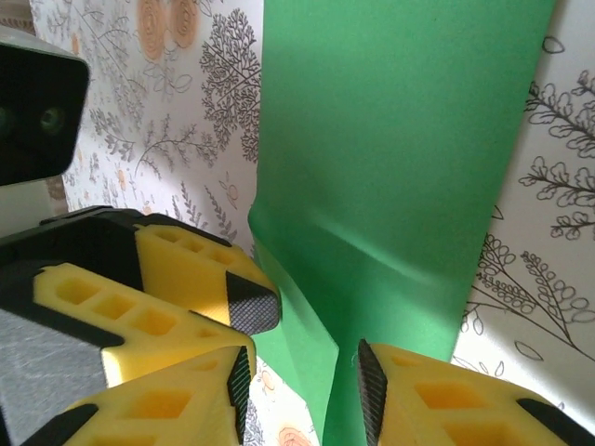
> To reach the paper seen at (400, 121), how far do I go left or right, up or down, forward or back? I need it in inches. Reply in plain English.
Relative to the jaws and in their own frame, the paper seen at (400, 121) is 1.1 inches right, 2.1 inches up and 1.4 inches forward.
